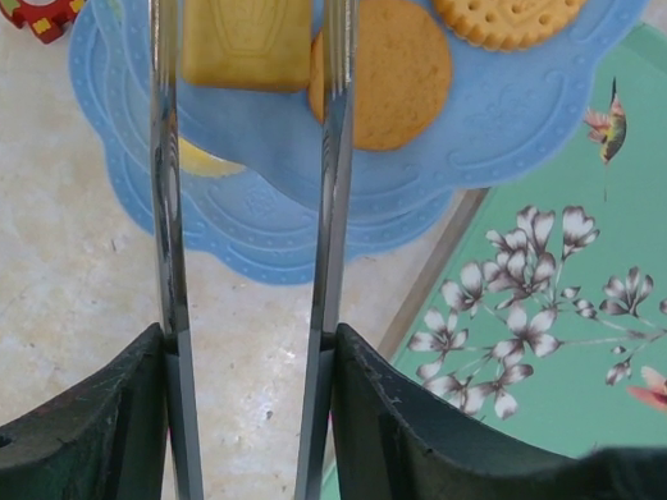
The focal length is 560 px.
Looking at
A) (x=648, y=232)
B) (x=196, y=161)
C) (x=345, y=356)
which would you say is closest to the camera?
(x=345, y=356)

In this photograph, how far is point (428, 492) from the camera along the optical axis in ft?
0.207

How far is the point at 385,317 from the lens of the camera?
39.6cm

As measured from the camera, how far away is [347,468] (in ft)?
0.379

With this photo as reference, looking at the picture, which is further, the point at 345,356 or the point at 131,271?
the point at 131,271

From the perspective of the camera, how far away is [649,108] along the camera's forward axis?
423 millimetres

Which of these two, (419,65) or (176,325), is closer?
(176,325)

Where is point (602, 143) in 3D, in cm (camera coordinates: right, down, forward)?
(19.0, -7.6, 41.8)

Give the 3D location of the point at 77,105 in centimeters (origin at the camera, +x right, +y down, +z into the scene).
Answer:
(-16.1, -9.2, 33.3)

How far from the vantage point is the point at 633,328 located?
0.439m

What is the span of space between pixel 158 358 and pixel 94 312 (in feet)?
0.856

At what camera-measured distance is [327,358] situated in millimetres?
133

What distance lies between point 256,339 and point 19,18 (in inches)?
9.83

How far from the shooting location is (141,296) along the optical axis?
354 mm

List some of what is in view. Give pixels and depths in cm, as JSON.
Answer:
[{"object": "rectangular biscuit", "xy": [249, 10], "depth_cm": 15.1}]

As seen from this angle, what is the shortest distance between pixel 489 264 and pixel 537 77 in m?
0.250

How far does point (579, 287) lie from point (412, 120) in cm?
31.0

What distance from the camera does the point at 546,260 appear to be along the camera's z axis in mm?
416
